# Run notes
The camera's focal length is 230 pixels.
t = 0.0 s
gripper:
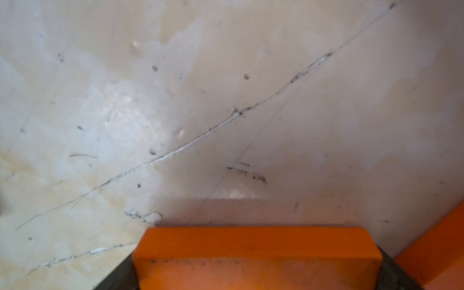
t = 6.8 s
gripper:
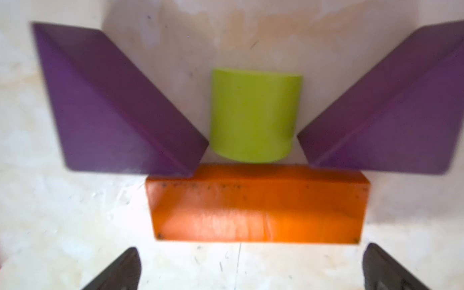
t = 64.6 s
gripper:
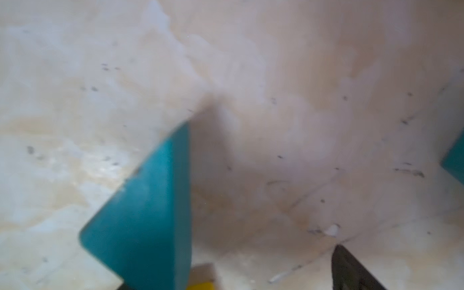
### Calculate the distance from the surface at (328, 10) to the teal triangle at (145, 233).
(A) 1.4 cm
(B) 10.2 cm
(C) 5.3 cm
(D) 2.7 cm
(B) 10.2 cm

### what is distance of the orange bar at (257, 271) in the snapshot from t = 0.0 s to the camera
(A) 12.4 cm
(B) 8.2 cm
(B) 8.2 cm

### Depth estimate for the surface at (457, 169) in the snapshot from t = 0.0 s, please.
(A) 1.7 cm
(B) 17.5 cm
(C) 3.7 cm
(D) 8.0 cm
(D) 8.0 cm

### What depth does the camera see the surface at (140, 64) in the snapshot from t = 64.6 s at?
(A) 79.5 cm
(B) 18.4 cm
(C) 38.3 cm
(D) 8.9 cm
(D) 8.9 cm

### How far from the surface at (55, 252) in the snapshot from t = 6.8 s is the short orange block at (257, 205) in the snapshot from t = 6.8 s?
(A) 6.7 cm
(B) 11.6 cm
(B) 11.6 cm

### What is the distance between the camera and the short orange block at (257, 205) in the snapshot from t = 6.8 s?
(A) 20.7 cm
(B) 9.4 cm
(B) 9.4 cm

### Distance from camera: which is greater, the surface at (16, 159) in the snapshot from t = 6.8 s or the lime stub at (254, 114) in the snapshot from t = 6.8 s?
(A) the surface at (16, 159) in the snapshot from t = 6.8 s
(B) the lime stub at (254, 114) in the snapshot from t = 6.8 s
(A) the surface at (16, 159) in the snapshot from t = 6.8 s

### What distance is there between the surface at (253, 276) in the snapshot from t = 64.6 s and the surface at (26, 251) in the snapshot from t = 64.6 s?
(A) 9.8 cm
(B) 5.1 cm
(A) 9.8 cm

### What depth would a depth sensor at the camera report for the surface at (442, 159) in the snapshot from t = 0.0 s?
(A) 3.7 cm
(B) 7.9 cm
(B) 7.9 cm

